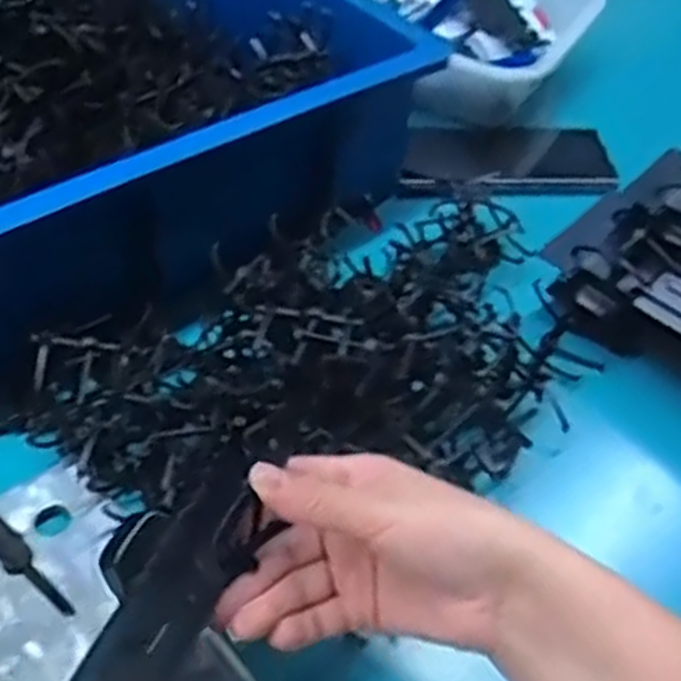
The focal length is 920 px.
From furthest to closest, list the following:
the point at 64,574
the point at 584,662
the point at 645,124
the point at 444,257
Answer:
the point at 645,124, the point at 444,257, the point at 64,574, the point at 584,662

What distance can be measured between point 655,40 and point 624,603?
0.737m

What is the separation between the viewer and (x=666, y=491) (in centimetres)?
53.9

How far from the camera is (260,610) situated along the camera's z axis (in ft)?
1.084

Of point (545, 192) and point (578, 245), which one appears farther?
point (545, 192)

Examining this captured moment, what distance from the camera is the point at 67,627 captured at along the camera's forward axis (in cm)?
39.9

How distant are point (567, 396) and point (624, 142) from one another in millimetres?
494

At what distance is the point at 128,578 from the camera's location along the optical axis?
0.369m

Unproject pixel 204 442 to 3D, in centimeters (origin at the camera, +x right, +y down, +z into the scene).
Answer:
(-6.5, 4.9, 44.4)

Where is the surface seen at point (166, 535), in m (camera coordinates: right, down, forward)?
(-0.071, 0.080, 0.379)

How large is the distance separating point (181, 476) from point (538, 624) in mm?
189

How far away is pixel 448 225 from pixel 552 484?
172mm

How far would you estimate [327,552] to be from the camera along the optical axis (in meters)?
0.365

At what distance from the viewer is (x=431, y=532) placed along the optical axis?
0.330 metres

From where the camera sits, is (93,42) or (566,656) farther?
(93,42)

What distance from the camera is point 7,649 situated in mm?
392

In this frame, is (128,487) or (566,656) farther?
(128,487)

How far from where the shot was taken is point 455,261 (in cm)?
57.1

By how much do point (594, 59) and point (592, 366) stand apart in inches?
20.24

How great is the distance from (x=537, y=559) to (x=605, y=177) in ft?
1.278

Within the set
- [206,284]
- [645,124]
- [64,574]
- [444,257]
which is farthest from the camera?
[645,124]

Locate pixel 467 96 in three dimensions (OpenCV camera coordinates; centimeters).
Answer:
(8.9, -17.1, 64.8)

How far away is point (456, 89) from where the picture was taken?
25.39 inches
